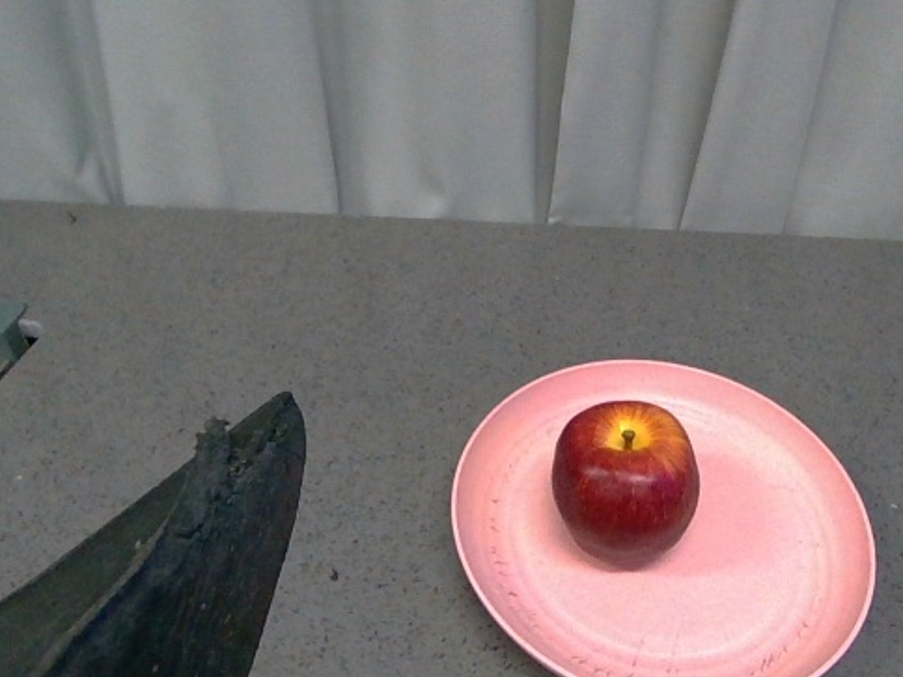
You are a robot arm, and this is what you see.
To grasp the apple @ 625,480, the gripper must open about 73 mm.
